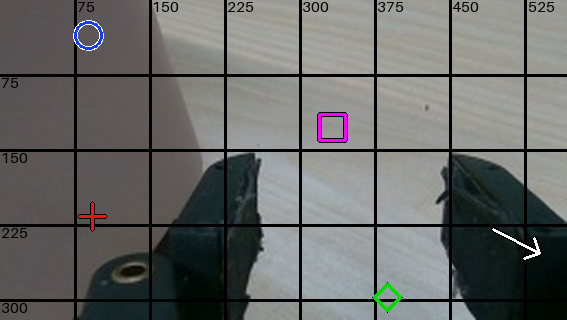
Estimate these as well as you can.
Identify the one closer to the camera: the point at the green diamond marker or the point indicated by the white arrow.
point indicated by the white arrow
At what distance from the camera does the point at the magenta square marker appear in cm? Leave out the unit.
21.5
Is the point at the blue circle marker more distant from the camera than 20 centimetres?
No.
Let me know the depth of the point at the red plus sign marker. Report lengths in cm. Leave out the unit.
14.4
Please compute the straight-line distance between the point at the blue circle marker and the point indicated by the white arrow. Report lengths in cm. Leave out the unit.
10.9
